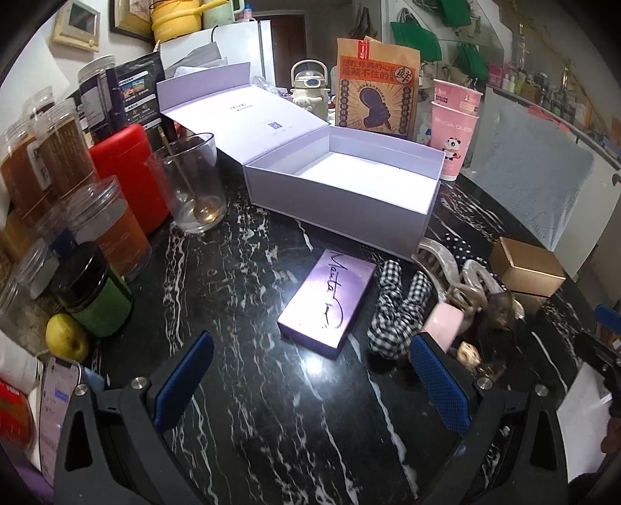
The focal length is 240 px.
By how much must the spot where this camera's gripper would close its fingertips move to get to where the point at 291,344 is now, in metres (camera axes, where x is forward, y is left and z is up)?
(0.045, 0.013, -0.027)

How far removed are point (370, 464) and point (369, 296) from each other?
0.448ft

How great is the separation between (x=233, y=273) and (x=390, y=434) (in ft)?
0.64

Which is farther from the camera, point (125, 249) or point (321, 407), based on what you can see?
point (125, 249)

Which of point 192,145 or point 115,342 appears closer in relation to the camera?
point 115,342

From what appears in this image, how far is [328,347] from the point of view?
0.16m

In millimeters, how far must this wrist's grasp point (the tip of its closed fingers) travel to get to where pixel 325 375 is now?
54

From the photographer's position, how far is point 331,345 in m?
0.16

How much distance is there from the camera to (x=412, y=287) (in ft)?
0.61

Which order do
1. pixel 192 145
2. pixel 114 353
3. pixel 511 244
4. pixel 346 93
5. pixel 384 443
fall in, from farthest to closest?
pixel 346 93, pixel 192 145, pixel 511 244, pixel 114 353, pixel 384 443

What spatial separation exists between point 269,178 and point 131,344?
0.23 metres

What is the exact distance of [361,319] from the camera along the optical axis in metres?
0.19

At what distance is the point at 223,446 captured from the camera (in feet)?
0.39

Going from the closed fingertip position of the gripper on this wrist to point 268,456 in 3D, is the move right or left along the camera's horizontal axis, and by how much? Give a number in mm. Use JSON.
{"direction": "left", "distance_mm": 27}

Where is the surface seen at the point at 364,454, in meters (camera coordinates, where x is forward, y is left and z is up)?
(0.114, -0.035, -0.124)

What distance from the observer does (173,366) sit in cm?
7.4

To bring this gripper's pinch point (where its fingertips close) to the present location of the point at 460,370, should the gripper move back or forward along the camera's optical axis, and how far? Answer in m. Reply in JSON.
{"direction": "back", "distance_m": 0.059}

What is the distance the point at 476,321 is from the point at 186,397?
20.3 cm

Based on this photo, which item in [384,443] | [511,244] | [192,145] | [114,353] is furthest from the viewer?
[192,145]

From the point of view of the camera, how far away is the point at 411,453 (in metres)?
0.11

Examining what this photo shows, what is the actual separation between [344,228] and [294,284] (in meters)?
0.08

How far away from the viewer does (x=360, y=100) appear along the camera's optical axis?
34.9 cm

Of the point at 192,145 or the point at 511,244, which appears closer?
the point at 511,244

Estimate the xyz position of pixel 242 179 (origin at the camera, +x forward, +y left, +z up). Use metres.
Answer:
(0.368, 0.111, 0.139)

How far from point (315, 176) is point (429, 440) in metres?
0.35

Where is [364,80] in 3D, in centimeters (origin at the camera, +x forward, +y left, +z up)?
(31.9, -9.7, 32.0)

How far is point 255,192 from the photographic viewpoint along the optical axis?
292 millimetres
